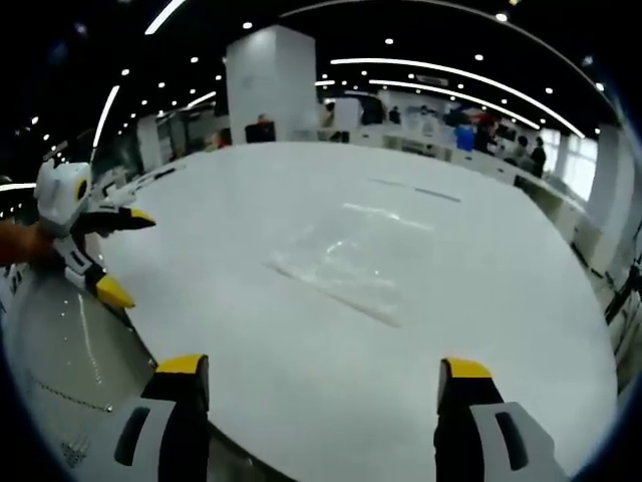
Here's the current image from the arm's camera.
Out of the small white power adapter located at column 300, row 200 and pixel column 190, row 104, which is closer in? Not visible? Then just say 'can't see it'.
can't see it
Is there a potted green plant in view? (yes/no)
No
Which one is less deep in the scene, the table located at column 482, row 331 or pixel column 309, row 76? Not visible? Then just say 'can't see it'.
table located at column 482, row 331
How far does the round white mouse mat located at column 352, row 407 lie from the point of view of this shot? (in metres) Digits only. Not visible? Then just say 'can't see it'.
can't see it
